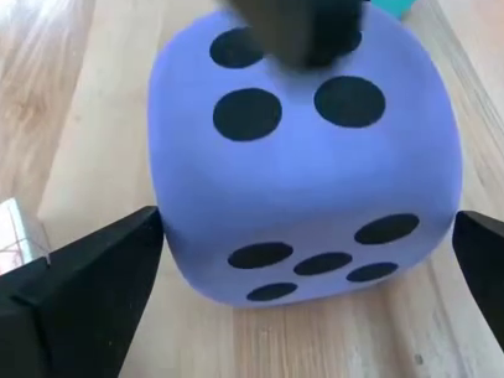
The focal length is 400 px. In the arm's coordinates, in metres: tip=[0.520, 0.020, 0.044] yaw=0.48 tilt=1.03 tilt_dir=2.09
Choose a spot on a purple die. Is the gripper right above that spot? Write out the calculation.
Purple die: at (306, 162)
Spot straight below the gripper: (311, 224)
Error right in the image ≈ -0.001 m
Error up in the image ≈ 0.006 m
Image right, in the arm's axes = (cos(yaw), sin(yaw)) = (cos(0.48), sin(0.48)) = (0.887, 0.462)
Image up, in the arm's axes = (-sin(yaw), cos(yaw)) = (-0.462, 0.887)
Move = error right · image right + error up · image up = -0.001 · (0.887, 0.462) + 0.006 · (-0.462, 0.887) = (-0.004, 0.005) m
New position = tip + move = (0.520, 0.020) + (-0.004, 0.005) = (0.516, 0.025) m
Length of the move = √((-0.004)² + 0.005²) = 0.006 m
Lined up (within 0.02 m)? 0.006 < 0.02, so yes
